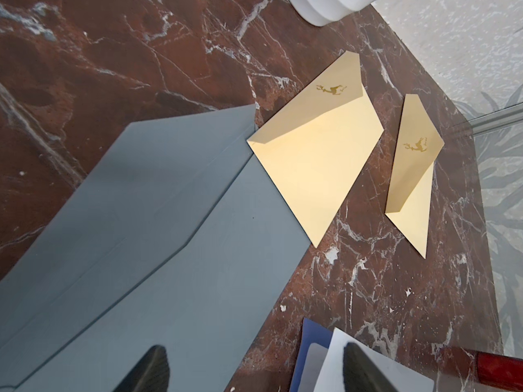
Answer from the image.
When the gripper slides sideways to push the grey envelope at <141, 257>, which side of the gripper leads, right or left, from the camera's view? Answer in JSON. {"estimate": "left"}
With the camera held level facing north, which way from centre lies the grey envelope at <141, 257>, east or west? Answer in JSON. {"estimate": "west"}
